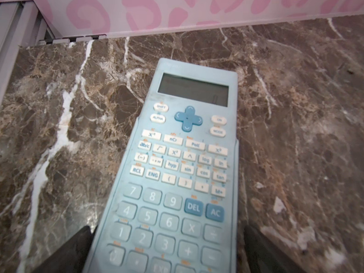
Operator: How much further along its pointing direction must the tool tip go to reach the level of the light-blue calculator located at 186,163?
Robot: About 0.015 m, forward only.
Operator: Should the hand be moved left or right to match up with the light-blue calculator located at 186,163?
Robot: Confirmed: right.
